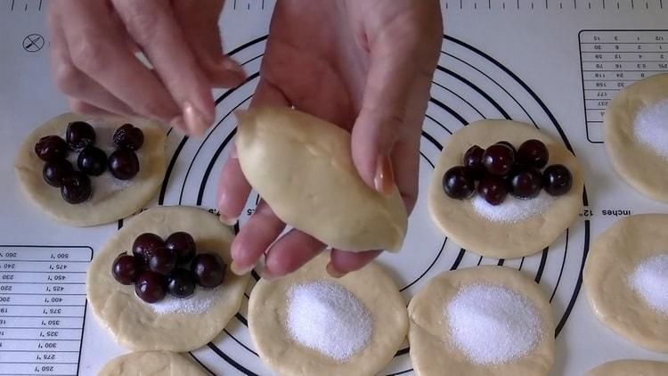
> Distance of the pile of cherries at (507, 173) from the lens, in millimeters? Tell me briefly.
The range from the camera to the pile of cherries at (507, 173) is 706 millimeters.
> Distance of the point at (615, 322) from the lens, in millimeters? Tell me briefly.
The range from the camera to the point at (615, 322) is 681 millimeters.
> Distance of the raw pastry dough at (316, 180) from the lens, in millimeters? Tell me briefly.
The range from the camera to the raw pastry dough at (316, 180) is 552 millimeters.
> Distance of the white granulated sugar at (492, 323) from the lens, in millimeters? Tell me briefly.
The range from the camera to the white granulated sugar at (492, 323) is 674 millimeters.
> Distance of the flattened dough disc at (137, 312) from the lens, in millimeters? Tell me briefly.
The range from the camera to the flattened dough disc at (137, 312) is 685 millimeters.
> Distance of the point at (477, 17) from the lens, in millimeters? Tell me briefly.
The range from the camera to the point at (477, 17) is 794 millimeters.
